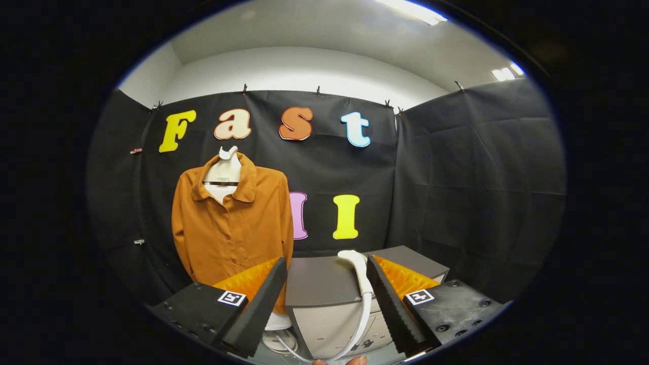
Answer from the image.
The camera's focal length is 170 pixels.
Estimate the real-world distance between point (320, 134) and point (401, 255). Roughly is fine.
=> I'd say 876 mm.
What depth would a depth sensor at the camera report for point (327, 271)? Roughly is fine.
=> 508 mm or so.
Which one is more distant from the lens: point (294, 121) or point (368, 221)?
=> Point (368, 221) is farther.
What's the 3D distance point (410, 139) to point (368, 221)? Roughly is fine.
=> 737 mm or so.
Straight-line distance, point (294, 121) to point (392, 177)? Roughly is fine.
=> Roughly 796 mm.
